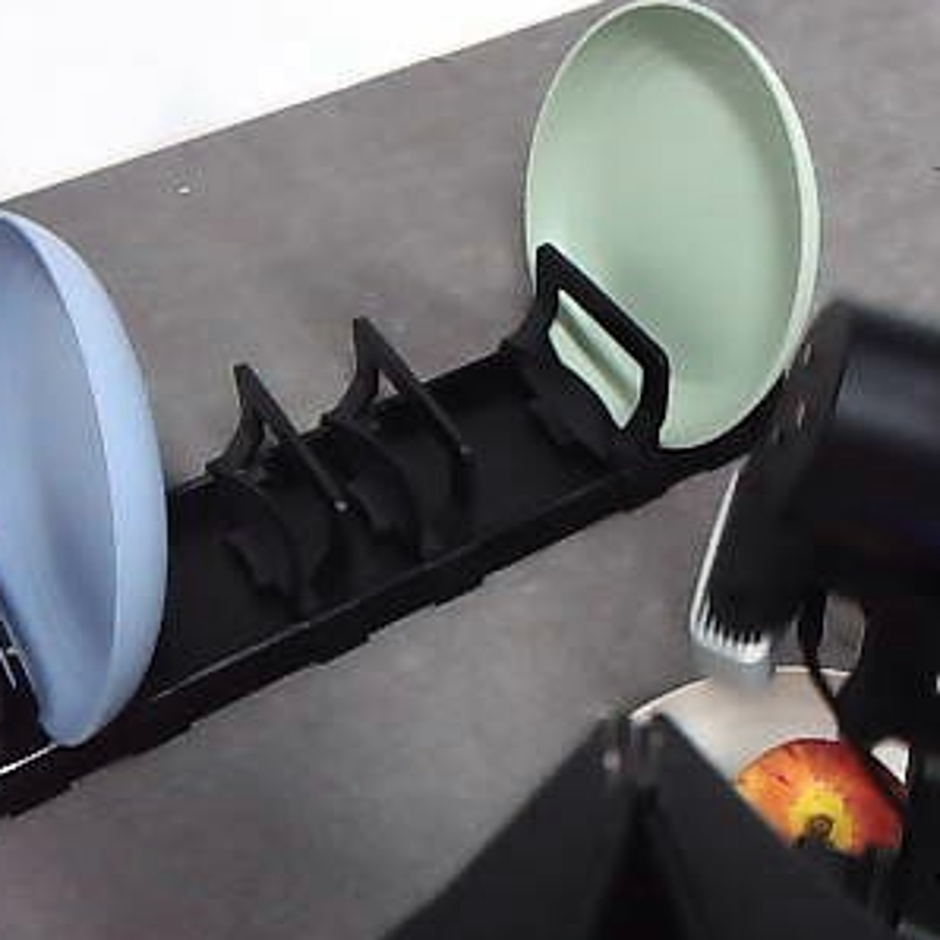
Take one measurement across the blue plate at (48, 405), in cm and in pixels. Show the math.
Actual size ≈ 18.4 cm
Edges: (5, 212), (107, 720)
Size in the image = √((107 − 5)² + (720 − 212)²) = 518 px
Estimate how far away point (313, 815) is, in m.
0.554
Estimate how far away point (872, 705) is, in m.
0.419
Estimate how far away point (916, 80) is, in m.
0.917
